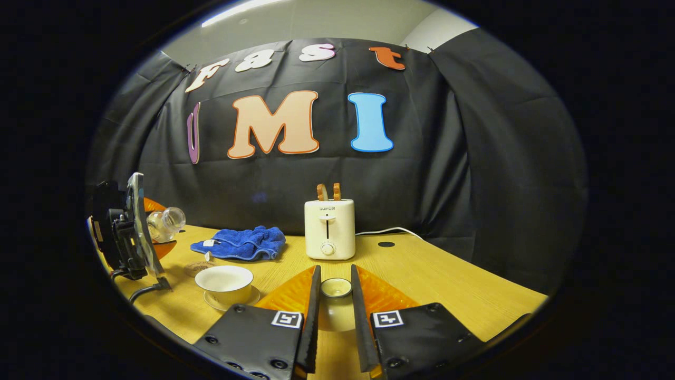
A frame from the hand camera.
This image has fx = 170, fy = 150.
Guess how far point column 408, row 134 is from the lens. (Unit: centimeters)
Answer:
63.9 cm
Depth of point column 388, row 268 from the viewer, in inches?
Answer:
14.0 in
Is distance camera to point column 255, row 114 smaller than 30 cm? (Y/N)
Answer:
N
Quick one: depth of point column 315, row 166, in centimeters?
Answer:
65.7 cm
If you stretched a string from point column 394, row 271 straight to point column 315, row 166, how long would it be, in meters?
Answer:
0.505 m
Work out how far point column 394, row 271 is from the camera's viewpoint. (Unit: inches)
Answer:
13.1 in
